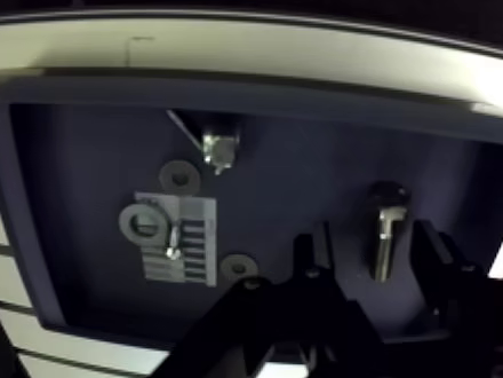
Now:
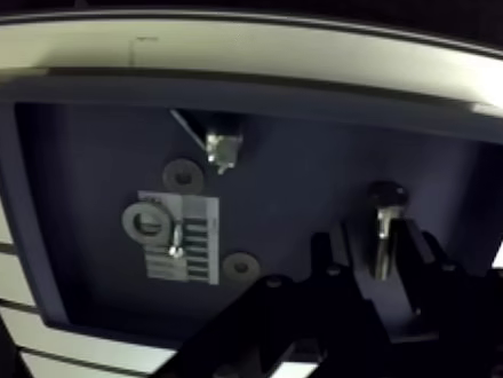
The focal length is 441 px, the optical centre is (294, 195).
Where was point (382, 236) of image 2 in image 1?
[383, 237]
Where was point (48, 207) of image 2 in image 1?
[44, 209]
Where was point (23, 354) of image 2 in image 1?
[21, 356]
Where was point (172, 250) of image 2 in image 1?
[169, 251]
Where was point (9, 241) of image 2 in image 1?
[6, 243]
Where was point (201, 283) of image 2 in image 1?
[199, 285]
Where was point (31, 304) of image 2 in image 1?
[28, 306]
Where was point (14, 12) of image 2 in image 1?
[9, 11]
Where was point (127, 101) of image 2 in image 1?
[123, 101]
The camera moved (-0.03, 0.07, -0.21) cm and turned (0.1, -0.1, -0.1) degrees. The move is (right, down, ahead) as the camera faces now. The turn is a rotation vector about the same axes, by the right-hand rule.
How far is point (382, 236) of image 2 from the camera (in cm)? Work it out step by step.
Match in image 1: (383, 237)
Lens distortion: small
With the camera's turn undone = (383, 237) rotated by (-0.1, 0.1, 0.1) degrees = (384, 238)
Shift in x = 384 - 382 = 2 px, too small to triangulate
Estimated depth ≈ 17.8 cm
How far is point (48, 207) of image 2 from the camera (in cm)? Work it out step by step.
Match in image 1: (44, 209)
Lens distortion: too large to triangulate
Estimated depth ≈ 17.2 cm
